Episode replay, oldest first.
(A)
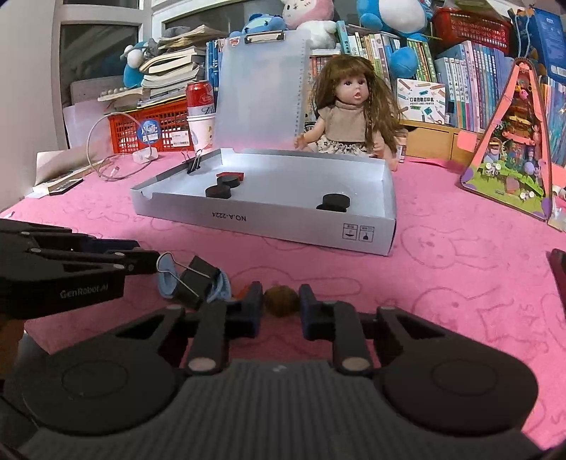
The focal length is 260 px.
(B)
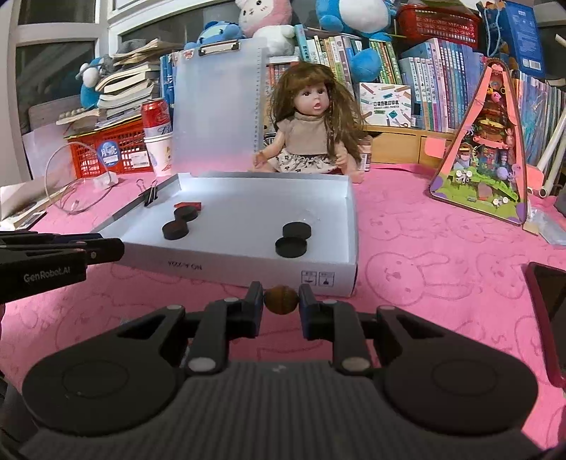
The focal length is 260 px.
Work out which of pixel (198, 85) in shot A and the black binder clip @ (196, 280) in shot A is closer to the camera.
The black binder clip @ (196, 280) in shot A.
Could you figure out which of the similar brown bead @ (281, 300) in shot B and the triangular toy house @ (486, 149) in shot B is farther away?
The triangular toy house.
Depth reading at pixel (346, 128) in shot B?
About 47 centimeters.
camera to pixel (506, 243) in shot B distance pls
About 26 centimeters.
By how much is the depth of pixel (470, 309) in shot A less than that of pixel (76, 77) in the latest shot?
36 centimeters.
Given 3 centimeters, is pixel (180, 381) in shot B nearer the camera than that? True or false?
False.
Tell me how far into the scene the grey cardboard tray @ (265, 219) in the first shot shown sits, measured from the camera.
About 24 centimeters.
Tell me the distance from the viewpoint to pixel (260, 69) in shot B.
About 49 centimeters.
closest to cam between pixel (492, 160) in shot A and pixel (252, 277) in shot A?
Pixel (252, 277) in shot A.
